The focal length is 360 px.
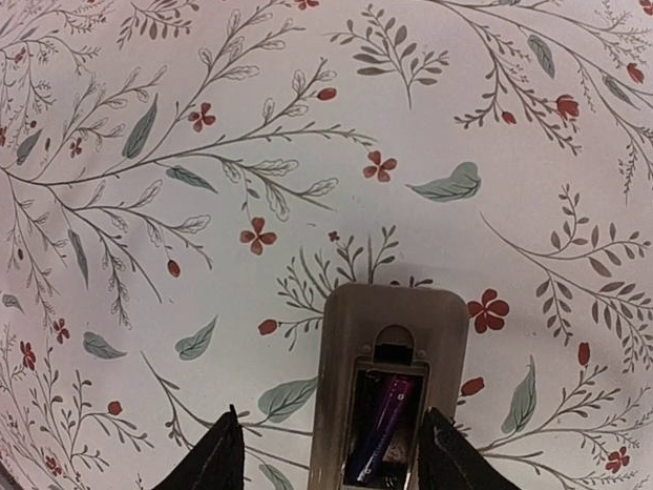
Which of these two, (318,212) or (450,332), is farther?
(318,212)

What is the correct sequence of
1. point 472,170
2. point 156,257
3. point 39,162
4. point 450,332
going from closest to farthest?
point 450,332, point 472,170, point 156,257, point 39,162

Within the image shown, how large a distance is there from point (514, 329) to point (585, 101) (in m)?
0.103

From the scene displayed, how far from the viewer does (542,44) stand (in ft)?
0.406

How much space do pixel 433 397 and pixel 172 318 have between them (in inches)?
4.35

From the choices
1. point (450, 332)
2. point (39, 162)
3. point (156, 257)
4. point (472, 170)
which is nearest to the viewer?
point (450, 332)

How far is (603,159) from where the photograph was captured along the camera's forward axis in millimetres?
117

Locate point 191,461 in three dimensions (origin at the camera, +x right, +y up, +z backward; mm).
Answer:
(-30, -48, -66)

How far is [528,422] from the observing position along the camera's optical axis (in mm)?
116

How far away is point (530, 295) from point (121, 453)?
0.688ft

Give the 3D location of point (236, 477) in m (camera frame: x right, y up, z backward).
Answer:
(-0.025, -0.064, -0.083)

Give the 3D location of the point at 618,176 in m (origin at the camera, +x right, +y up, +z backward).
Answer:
(0.124, 0.029, -0.115)

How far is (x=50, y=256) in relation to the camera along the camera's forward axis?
0.163 metres

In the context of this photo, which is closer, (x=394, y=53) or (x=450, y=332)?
(x=450, y=332)

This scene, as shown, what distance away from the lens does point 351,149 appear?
0.136 m

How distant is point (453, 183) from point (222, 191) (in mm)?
93

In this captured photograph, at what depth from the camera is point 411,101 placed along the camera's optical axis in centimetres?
13.3

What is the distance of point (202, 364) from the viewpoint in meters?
0.141

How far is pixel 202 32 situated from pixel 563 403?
0.784ft

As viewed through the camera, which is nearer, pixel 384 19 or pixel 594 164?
pixel 594 164

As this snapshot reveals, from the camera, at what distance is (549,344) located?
117mm

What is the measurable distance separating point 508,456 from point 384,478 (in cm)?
5.5

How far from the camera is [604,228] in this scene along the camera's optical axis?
115 mm
